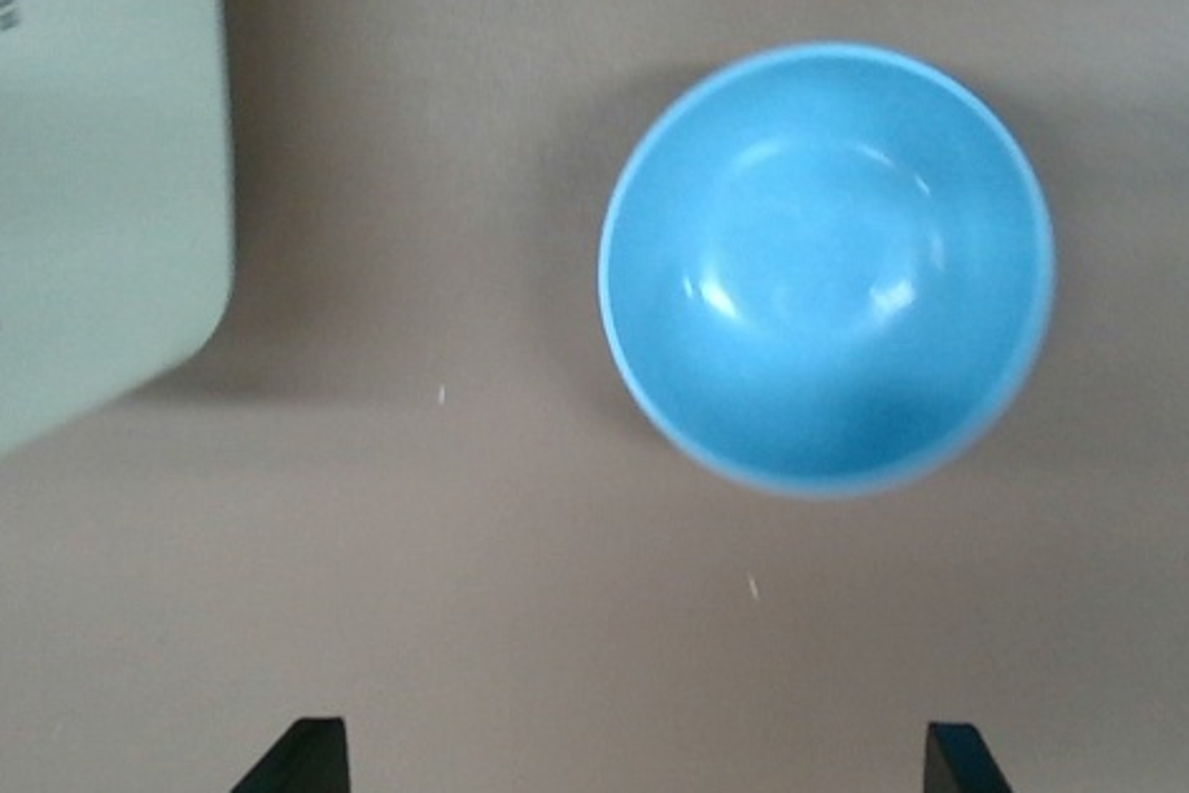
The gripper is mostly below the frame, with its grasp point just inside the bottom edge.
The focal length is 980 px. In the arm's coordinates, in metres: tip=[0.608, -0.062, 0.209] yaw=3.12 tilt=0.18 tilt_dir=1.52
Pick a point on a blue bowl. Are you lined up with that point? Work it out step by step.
Blue bowl: pixel (826, 248)
Going straight down, the gripper lands at: (671, 430)
Error right in the picture ≈ 0.054 m
Error up in the picture ≈ 0.068 m
Picture right, in the arm's axes = (cos(yaw), sin(yaw)) = (cos(3.12), sin(3.12)) = (-1.000, 0.022)
Picture up, in the arm's axes = (-sin(yaw), cos(yaw)) = (-0.022, -1.000)
Move = error right × picture right + error up × picture up = 0.054 × (-1.000, 0.022) + 0.068 × (-0.022, -1.000) = (-0.055, -0.067) m
Target = tip + move = (0.608, -0.062) + (-0.055, -0.067) = (0.553, -0.129) m
Distance to move = √((-0.055)² + (-0.067)²) = 0.087 m
Lined up (within 0.02 m)? 0.087 ≥ 0.02, so no
